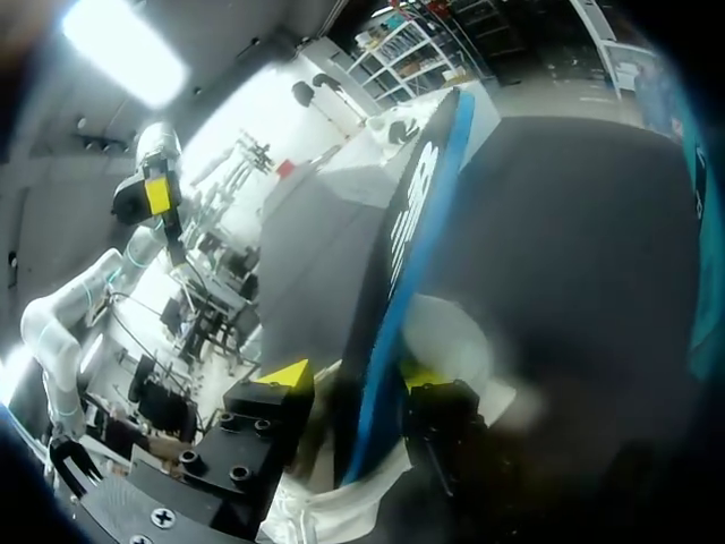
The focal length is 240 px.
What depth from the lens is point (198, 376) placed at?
3.502m

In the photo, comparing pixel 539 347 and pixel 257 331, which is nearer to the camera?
pixel 539 347

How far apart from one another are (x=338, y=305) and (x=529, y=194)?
30.8cm

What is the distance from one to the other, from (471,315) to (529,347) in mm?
66

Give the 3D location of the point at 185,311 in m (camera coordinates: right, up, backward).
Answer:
(-3.428, -0.738, -3.905)

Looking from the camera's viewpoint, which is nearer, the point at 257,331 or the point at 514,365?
the point at 514,365

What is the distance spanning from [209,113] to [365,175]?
468.8 centimetres

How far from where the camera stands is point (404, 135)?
460 mm

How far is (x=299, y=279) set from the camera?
52.8cm

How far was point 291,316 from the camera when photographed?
17.75 inches

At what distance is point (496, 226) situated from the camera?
23.2cm

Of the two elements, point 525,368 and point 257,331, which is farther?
point 257,331

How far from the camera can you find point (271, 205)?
6.626 feet

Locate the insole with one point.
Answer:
(407, 226)

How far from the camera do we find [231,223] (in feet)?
12.783

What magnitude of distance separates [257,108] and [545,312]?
4.877 meters

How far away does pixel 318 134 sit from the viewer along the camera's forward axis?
4.016 m

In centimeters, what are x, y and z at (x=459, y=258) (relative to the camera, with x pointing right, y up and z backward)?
(11.5, 1.7, -24.7)
